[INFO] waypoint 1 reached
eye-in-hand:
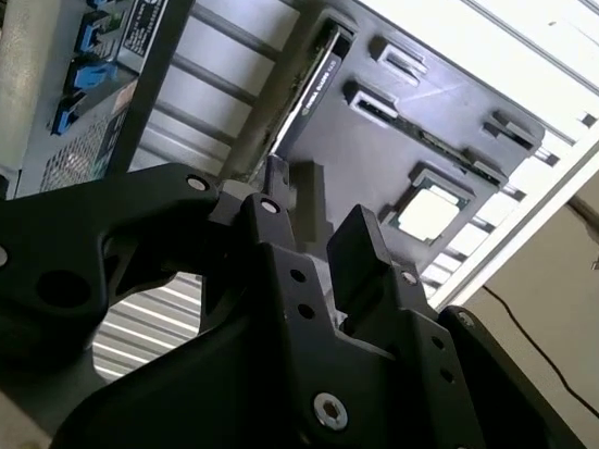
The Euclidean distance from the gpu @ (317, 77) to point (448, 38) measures 13 cm.
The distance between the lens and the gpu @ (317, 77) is 25 cm.
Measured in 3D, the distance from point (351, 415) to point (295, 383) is 1 cm.
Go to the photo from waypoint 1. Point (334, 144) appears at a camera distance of 35 cm.
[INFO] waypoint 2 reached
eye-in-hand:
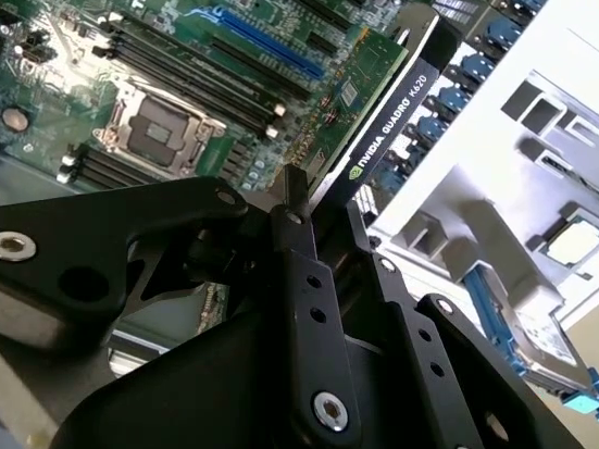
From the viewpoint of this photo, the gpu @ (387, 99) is 12 cm away.
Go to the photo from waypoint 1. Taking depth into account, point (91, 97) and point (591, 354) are 210 cm apart.
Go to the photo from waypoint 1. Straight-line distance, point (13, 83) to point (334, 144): 23 cm.
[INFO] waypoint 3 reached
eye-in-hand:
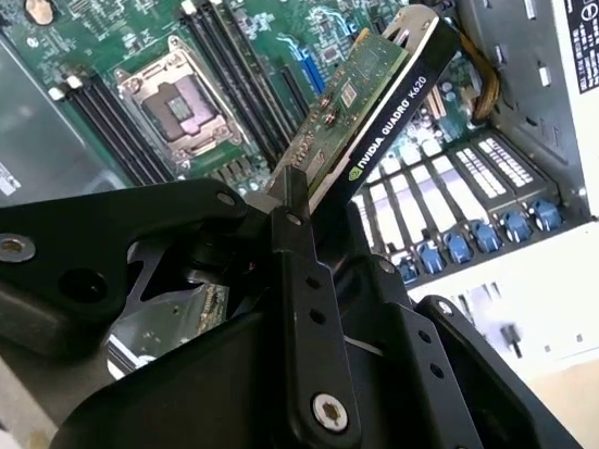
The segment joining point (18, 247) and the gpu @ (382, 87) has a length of 10 cm.
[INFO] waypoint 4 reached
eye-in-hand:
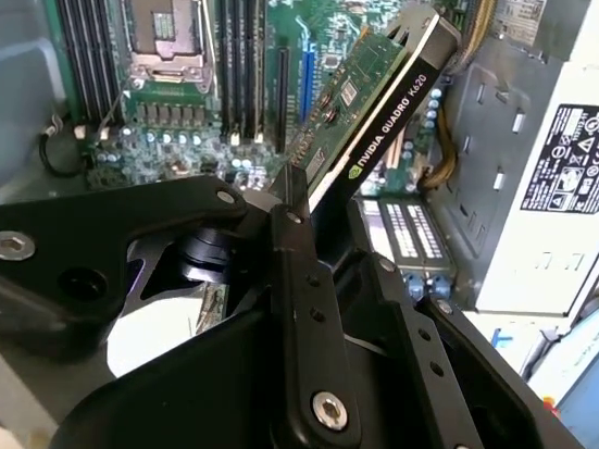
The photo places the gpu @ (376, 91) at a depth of 13 cm.
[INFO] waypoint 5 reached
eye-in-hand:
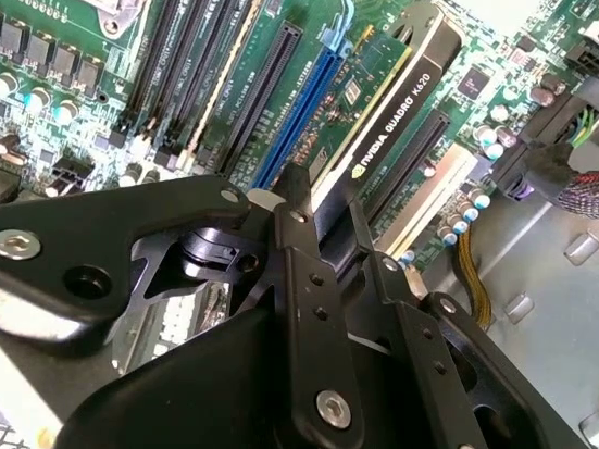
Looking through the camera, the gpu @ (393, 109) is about 12 cm away.
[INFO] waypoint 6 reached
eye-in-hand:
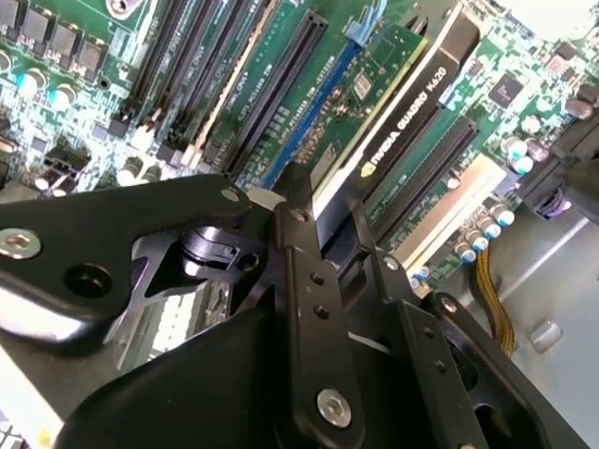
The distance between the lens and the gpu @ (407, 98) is 12 cm.
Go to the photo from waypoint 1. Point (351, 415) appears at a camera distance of 6 cm.
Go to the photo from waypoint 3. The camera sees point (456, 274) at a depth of 28 cm.
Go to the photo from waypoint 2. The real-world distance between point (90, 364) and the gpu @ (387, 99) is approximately 10 cm.
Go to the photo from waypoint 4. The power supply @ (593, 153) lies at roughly 24 cm from the camera.
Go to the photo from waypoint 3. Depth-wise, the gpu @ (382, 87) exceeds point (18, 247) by 6 cm.
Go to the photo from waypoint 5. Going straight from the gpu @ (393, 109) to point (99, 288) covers 9 cm.
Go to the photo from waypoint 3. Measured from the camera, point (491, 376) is 9 cm away.
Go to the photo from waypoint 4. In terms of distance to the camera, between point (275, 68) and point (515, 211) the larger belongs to point (275, 68).
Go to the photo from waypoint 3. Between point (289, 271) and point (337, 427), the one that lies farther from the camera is point (289, 271).
